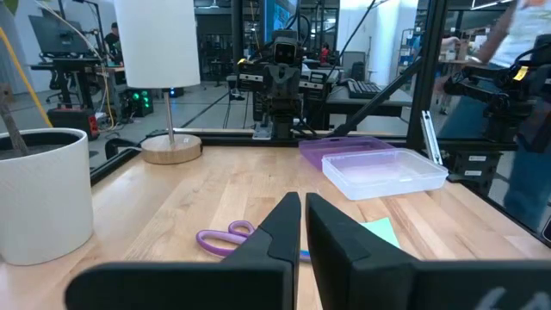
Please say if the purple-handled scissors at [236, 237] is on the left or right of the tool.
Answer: left
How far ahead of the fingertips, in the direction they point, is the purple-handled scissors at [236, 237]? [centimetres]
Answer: 21.9
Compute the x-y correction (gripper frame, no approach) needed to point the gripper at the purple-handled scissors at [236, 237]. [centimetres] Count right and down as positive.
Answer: (-6.7, 17.3)
